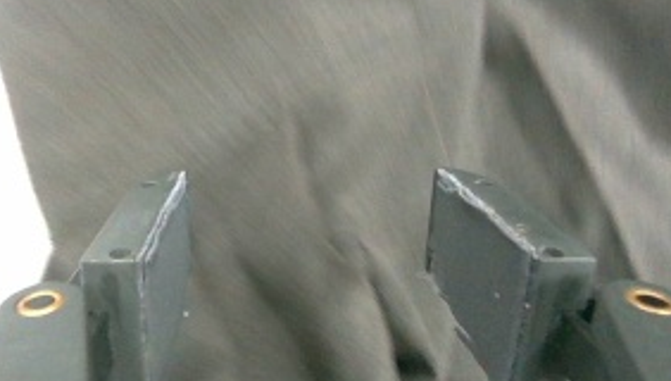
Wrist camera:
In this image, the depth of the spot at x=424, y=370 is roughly 21.9 centimetres.
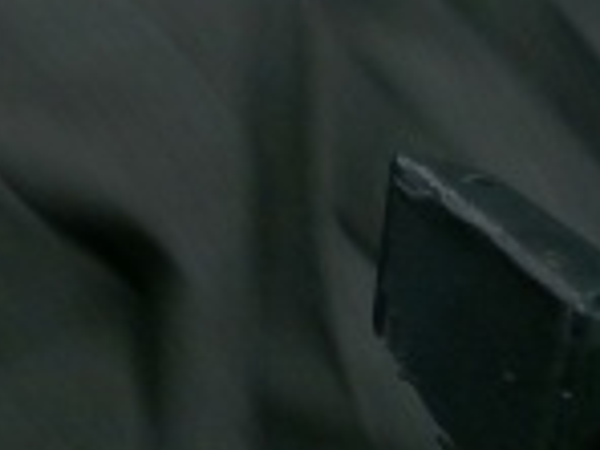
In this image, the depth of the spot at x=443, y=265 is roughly 9.7 centimetres.
